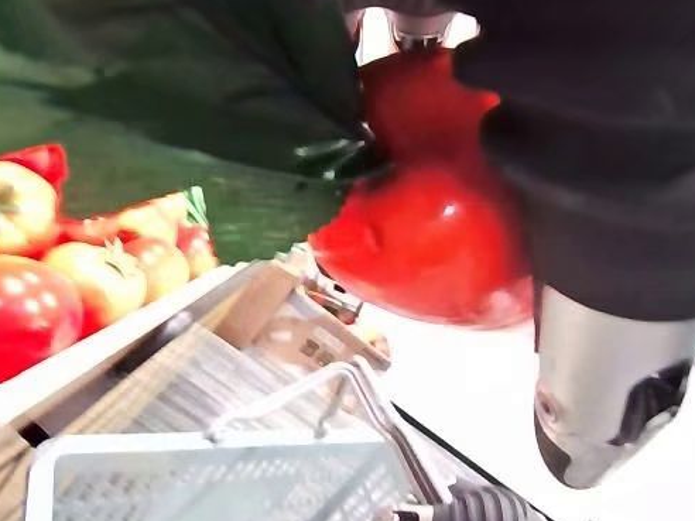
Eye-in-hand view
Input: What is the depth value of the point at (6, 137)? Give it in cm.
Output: About 7.4 cm.
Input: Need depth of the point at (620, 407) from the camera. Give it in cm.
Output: About 8.7 cm.
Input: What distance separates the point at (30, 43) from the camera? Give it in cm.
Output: About 6.4 cm.
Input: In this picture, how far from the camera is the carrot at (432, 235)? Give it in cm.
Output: About 8.7 cm.
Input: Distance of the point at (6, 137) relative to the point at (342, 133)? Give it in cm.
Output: About 5.6 cm.
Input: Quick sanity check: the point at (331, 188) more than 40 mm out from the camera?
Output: Yes.
